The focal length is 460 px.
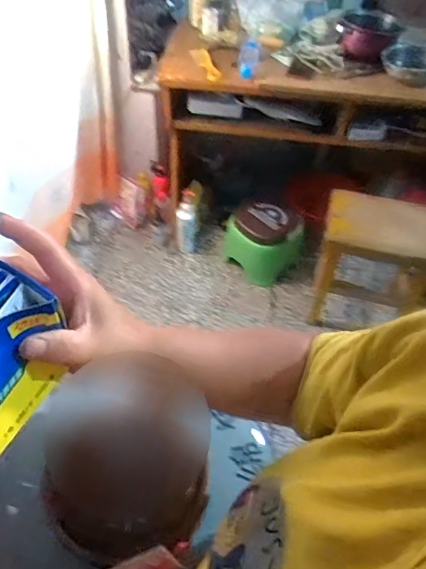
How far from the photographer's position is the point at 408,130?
151.5 centimetres

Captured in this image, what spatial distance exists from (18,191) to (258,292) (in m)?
1.031

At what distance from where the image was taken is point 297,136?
1.590 metres

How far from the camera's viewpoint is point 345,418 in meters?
0.301

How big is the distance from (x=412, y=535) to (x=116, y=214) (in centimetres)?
202.0

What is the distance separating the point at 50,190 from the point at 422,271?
4.771 ft

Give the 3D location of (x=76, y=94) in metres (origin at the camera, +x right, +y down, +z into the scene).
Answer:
(-0.499, -0.692, 1.636)

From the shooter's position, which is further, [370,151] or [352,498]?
[370,151]

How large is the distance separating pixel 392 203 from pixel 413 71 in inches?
16.40

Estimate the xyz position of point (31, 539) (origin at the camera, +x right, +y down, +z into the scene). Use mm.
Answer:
(-261, 365, 686)

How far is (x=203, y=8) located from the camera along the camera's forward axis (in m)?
1.608

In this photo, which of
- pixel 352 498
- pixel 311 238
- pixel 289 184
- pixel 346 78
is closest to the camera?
pixel 352 498

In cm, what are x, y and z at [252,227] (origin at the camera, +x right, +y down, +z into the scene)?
(15.8, -22.8, 182.3)

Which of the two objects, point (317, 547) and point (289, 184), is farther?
point (289, 184)

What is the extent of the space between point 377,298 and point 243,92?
92.6 cm

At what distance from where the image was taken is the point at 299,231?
72.12 inches

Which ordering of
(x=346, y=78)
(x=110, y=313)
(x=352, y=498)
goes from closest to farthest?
(x=352, y=498)
(x=110, y=313)
(x=346, y=78)

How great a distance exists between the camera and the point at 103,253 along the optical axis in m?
1.943

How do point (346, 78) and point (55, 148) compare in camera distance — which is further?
point (55, 148)

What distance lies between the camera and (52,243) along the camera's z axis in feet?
0.981

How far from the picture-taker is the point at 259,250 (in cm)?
183.6

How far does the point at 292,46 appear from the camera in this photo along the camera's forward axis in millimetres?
1474

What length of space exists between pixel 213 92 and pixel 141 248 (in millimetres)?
799
